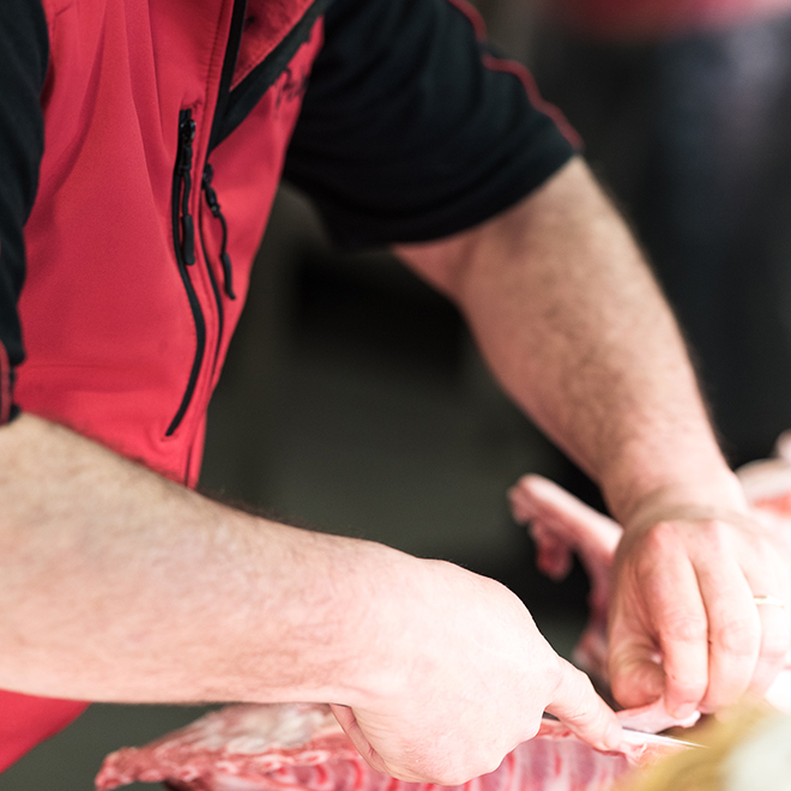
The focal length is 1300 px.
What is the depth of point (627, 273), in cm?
95.9
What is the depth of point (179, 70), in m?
0.665
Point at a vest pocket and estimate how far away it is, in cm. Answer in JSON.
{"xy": [187, 253], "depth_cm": 70.8}
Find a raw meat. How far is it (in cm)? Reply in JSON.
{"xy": [336, 758], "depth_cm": 75.6}
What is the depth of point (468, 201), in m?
0.988
